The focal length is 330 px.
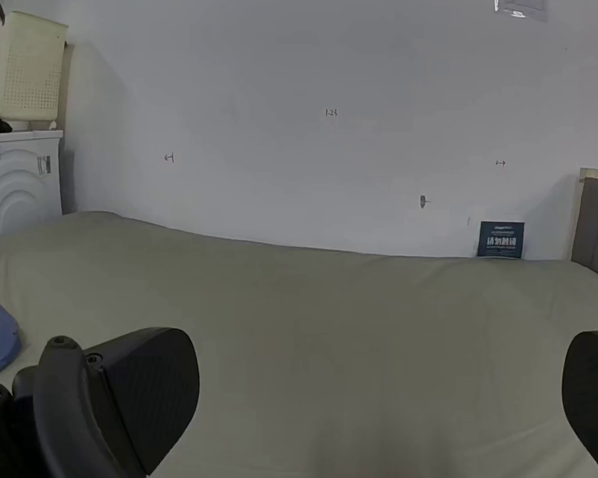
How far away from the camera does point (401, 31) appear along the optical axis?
0.90 meters

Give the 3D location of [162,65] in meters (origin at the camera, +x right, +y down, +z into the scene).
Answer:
(-0.584, -0.642, 1.137)

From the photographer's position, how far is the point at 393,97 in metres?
0.98

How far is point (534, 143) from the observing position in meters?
0.90

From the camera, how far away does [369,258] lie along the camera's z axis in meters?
1.04

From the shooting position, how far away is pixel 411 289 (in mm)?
810

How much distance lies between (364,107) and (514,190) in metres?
0.61

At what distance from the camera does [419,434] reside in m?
0.38

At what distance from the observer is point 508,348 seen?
1.687ft

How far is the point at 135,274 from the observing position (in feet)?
2.72

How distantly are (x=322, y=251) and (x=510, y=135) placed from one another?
773 millimetres

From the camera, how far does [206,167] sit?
1.21 m

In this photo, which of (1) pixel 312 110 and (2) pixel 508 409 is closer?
(2) pixel 508 409

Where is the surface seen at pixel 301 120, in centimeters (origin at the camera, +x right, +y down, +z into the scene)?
(0.0, -40.1, 107.0)

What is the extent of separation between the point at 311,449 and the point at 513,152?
3.527ft

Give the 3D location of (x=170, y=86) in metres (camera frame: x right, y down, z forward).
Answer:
(-0.533, -0.558, 1.153)

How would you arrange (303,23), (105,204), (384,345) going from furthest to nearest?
1. (105,204)
2. (303,23)
3. (384,345)

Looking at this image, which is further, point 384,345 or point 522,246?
point 522,246

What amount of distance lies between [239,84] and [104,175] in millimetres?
784

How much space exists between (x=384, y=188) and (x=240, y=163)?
1.711 ft

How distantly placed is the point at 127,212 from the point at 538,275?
158.6cm

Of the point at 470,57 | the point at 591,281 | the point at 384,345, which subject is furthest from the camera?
the point at 470,57

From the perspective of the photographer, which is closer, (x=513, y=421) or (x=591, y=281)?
(x=513, y=421)
